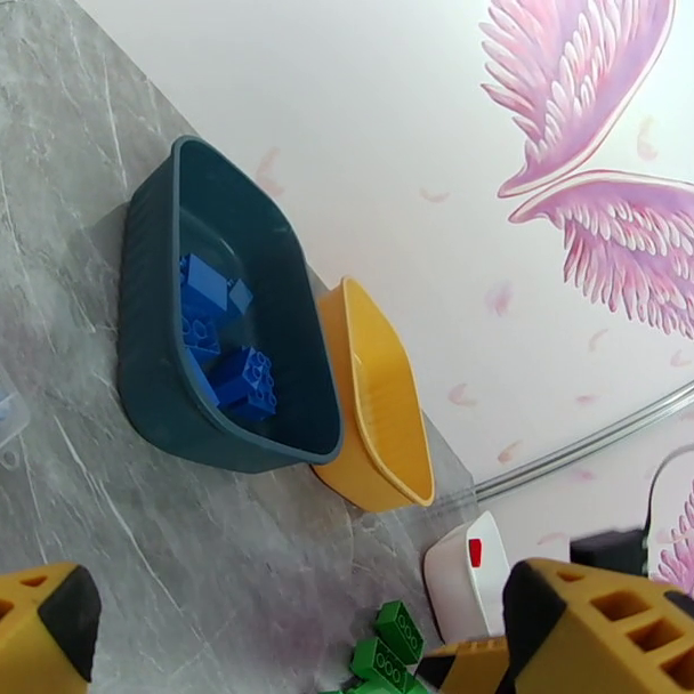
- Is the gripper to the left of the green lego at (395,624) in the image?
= yep
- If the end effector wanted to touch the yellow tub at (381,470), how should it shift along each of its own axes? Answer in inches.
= 2.4 right / 6.7 down / 9.3 forward
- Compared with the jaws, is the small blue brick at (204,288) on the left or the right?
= left
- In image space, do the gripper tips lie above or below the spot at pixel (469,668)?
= above
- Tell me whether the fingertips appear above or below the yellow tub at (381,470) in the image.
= below
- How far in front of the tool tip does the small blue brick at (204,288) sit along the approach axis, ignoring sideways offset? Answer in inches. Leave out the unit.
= 9.8
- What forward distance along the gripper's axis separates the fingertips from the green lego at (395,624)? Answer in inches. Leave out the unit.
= 6.3
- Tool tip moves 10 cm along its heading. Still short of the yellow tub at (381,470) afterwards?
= yep
